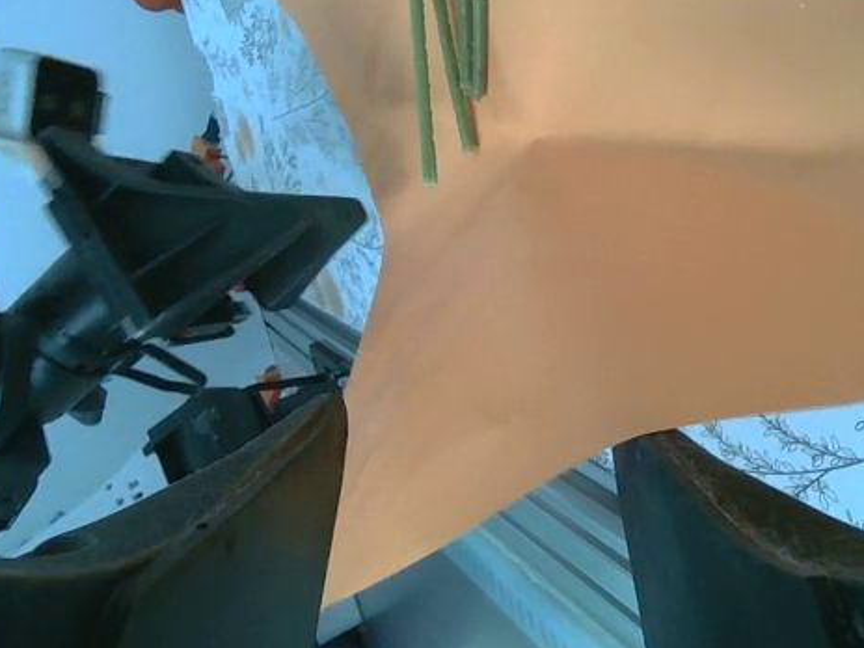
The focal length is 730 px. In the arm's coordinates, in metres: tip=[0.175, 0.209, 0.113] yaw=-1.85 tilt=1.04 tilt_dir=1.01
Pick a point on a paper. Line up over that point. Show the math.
Paper: pixel (773, 174)
Spot straight below the gripper: (802, 280)
Error right in the image ≈ -0.016 m
Error up in the image ≈ 0.023 m
Image right, in the arm's axes = (cos(yaw), sin(yaw)) = (cos(-1.85), sin(-1.85)) = (-0.276, -0.961)
Image up, in the arm's axes = (-sin(yaw), cos(yaw)) = (0.961, -0.276)
Move = error right × image right + error up × image up = -0.016 × (-0.276, -0.961) + 0.023 × (0.961, -0.276) = (0.027, 0.009) m
New position = tip + move = (0.175, 0.209) + (0.027, 0.009) = (0.202, 0.218) m
Length of the move = √(0.027² + 0.009²) = 0.028 m
Lined up to begin with (within 0.02 m)? 0.028 ≥ 0.02, so no
